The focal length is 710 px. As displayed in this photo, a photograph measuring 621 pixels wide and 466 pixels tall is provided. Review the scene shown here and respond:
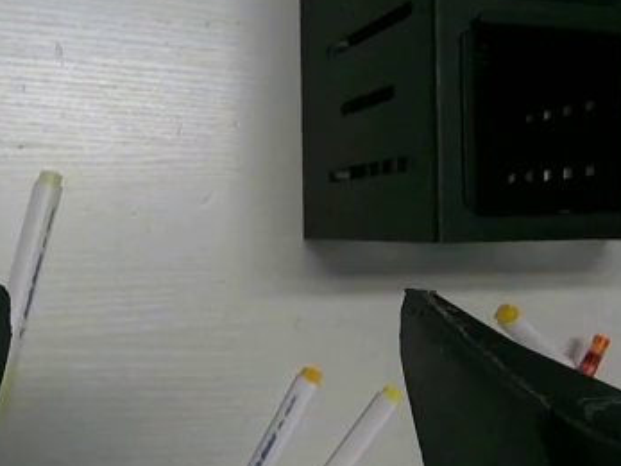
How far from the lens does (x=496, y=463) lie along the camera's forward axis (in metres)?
0.099

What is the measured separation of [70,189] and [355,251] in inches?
6.32

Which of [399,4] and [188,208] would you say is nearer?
[399,4]

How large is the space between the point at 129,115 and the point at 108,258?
7.4 cm

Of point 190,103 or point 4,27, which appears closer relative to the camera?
point 4,27

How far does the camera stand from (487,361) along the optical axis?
0.103m

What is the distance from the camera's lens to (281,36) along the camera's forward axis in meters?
0.385

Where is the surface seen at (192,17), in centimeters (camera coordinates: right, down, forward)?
(-6.2, -11.4, 36.5)

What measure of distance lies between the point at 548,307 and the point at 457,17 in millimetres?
240

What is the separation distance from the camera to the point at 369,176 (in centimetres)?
32.1

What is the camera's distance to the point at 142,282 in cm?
35.4

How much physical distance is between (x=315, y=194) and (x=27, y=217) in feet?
0.483

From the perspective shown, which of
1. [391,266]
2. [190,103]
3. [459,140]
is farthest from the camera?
[391,266]

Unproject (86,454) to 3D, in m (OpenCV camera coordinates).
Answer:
(-0.112, 0.111, 0.343)

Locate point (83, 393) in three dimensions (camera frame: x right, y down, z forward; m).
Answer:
(-0.114, 0.081, 0.342)

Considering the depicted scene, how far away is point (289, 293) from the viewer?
387 mm

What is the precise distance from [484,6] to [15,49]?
0.217 meters

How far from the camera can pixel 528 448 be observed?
0.088m

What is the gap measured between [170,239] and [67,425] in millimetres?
107

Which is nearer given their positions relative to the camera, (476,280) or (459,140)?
(459,140)

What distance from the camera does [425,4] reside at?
0.909 feet

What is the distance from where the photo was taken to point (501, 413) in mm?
96

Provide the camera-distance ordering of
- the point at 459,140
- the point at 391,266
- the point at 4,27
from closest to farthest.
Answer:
the point at 459,140
the point at 4,27
the point at 391,266
